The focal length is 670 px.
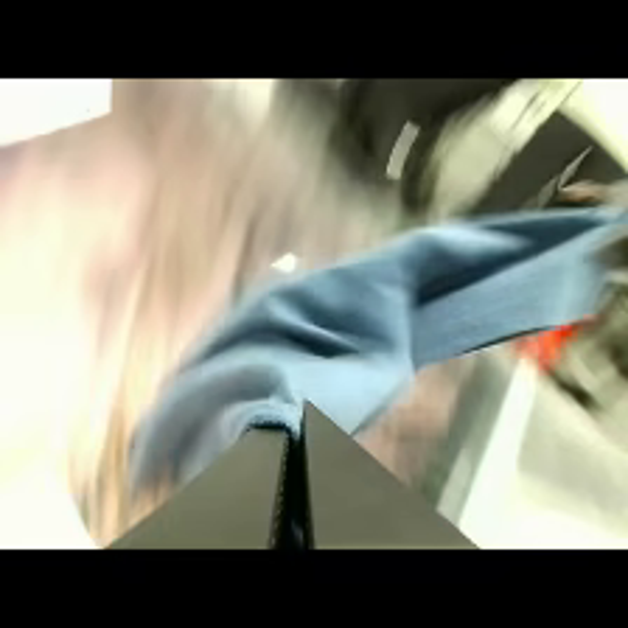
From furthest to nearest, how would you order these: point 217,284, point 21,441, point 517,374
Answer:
point 517,374
point 217,284
point 21,441

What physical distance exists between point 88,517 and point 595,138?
1876mm

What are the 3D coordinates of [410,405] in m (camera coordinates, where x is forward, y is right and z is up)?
(0.925, 0.162, -0.110)

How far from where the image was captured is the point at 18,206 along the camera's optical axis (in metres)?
0.74

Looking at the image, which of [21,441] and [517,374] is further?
[517,374]

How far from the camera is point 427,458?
0.88 meters

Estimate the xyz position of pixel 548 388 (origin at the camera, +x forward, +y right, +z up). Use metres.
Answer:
(1.178, 0.447, -0.111)

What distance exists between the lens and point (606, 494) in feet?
3.49

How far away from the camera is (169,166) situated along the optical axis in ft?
3.04

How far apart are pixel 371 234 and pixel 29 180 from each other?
585 mm

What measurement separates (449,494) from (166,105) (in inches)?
27.57

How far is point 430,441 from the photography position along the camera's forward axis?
0.91m

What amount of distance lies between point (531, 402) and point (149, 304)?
0.67m

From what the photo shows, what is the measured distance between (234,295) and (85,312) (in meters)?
0.20

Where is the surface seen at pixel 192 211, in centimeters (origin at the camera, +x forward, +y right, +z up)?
(88.4, -13.2, 14.8)

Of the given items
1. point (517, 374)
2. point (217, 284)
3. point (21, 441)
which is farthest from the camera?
point (517, 374)

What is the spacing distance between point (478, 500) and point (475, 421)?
5.46 inches

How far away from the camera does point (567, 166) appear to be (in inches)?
78.50

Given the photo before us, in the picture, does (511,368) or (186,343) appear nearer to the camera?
(186,343)

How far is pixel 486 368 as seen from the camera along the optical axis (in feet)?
3.57

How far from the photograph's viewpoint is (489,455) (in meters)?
0.95

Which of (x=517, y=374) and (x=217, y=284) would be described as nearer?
(x=217, y=284)

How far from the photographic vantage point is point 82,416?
0.63 metres
